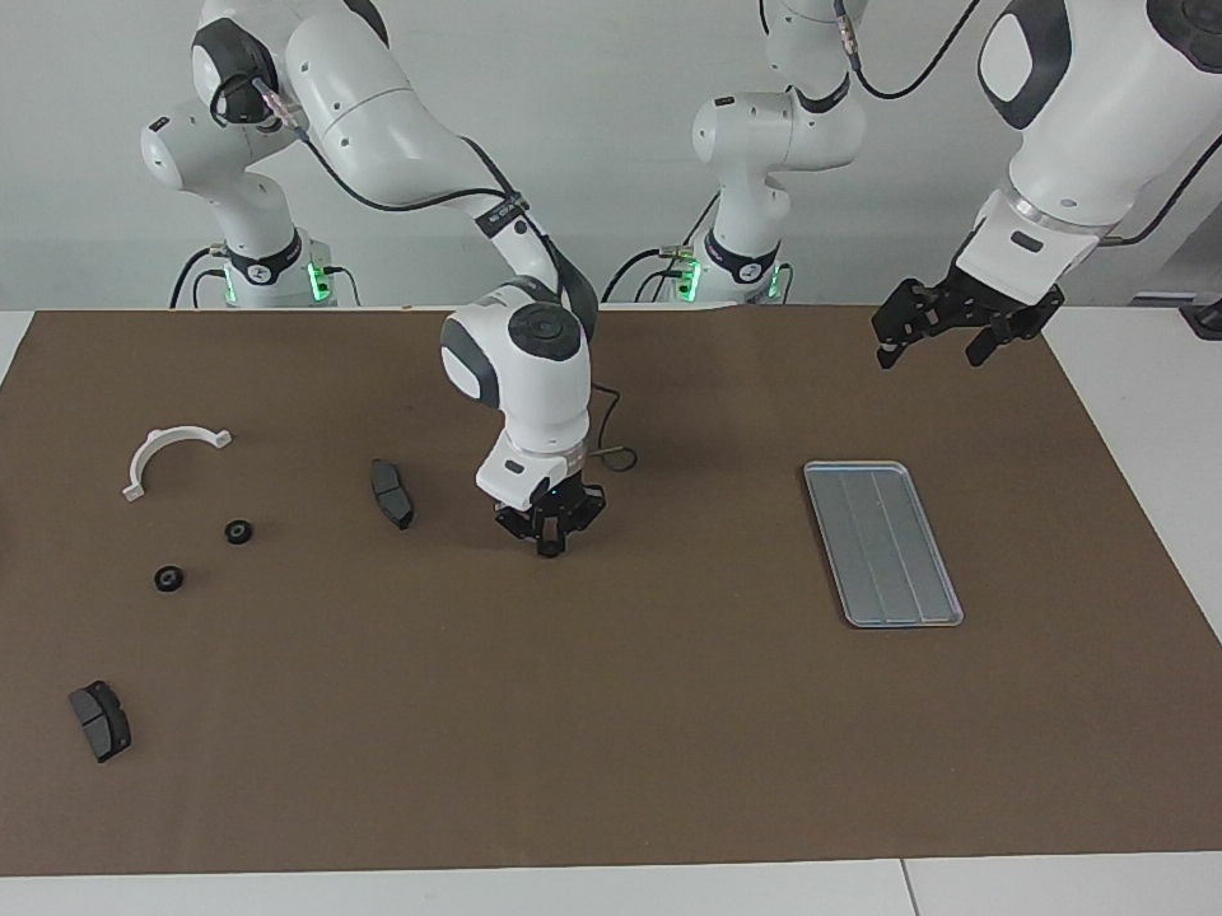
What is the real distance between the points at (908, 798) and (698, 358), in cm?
64.7
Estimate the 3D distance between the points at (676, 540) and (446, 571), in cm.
29.7
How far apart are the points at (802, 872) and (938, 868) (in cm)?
14.0
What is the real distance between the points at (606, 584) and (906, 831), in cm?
40.2
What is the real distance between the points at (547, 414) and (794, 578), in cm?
43.3
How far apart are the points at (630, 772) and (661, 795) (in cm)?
3.8
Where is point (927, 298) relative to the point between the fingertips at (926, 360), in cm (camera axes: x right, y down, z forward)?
-4.5, -4.3, -8.7
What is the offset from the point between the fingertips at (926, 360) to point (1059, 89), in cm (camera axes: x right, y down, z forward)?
-2.9, -15.7, -22.8
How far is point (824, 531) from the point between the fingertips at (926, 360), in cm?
31.0
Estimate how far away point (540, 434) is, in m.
0.777
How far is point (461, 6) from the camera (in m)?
1.473
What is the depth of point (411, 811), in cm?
80.6
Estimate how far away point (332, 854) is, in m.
0.784
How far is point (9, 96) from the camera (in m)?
1.560
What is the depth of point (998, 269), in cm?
56.8
